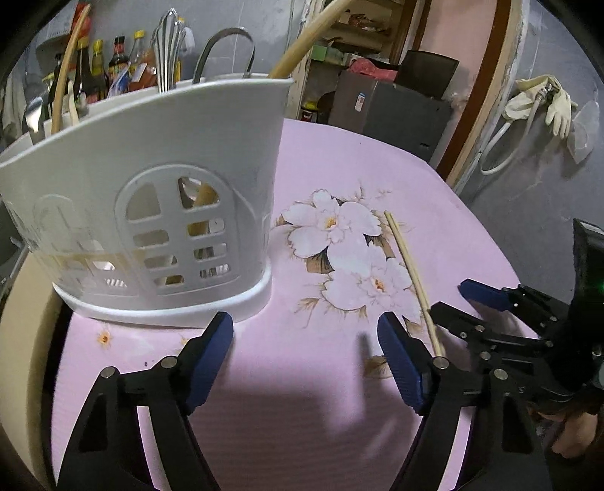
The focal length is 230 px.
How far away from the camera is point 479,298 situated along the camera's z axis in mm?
170

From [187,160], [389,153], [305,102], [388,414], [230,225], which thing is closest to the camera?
[187,160]

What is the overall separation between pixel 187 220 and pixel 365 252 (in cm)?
15.4

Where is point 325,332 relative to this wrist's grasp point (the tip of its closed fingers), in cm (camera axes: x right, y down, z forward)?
(1.4, 1.4, 1.1)

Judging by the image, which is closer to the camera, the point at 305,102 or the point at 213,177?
the point at 213,177

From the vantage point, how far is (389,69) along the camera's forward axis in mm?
1169

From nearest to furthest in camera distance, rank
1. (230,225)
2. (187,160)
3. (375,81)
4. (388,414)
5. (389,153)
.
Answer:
(187,160) < (230,225) < (388,414) < (389,153) < (375,81)

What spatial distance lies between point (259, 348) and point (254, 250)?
0.060m

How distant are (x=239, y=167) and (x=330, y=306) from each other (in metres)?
0.111

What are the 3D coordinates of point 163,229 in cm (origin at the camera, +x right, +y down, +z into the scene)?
(-5.1, -0.9, 7.3)

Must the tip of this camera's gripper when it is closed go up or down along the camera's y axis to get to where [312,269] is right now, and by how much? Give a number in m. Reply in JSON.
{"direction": "up", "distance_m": 0.024}

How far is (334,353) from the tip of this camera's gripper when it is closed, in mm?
33

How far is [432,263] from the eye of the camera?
20.8cm

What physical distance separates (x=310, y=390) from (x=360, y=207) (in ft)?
0.614

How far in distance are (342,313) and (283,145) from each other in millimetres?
253

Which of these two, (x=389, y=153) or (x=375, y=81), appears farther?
(x=375, y=81)

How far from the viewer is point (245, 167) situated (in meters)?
0.074

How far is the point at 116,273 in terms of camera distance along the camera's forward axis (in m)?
0.081

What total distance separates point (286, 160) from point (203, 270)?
21.9 centimetres

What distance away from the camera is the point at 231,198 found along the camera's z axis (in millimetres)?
79

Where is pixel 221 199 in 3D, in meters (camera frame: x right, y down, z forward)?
(-0.029, -0.020, 0.077)

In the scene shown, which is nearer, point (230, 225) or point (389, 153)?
point (230, 225)

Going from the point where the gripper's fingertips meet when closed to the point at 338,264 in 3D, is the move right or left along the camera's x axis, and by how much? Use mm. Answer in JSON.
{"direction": "right", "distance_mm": 28}

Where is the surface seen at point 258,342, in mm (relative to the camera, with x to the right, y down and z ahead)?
(-27, 53, 131)

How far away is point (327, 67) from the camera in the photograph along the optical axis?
1.364 m

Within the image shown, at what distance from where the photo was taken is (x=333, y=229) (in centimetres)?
20.6

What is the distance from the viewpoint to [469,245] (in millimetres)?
244
